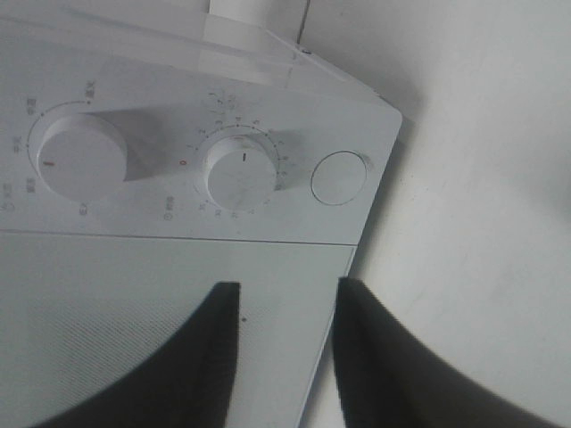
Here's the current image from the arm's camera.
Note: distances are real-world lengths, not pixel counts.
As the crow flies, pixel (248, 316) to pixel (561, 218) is 191 millimeters.
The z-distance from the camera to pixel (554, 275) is 180 millimeters.
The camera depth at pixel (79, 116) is 206 millimeters.
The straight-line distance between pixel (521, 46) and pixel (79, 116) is 205 millimeters.
